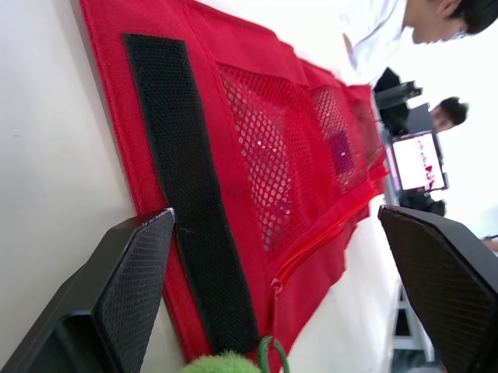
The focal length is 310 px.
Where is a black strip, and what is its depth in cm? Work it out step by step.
Position in the image: (182, 202)
Opposite edges: (153, 37), (232, 349)
Size in pixels = √((232 - 153)² + (349 - 37)²) = 322 px
Actual size ≈ 11.5 cm
Depth = focal length × actual size / size in pixels = 310 × 11.5 / 322 = 11.1 cm
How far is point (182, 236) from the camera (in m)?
0.104
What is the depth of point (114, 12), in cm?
10.1
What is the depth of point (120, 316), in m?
0.061
